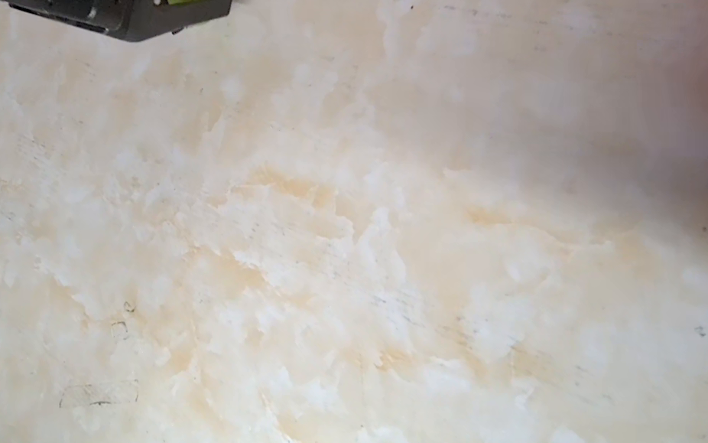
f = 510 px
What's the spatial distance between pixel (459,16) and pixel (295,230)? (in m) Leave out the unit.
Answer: 0.124
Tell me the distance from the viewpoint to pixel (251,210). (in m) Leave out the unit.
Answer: 0.279
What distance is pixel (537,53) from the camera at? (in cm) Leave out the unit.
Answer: 23.9
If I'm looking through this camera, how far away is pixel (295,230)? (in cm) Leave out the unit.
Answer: 26.9
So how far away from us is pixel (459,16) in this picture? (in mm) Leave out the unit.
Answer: 252
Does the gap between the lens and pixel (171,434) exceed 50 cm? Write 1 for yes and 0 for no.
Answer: 0
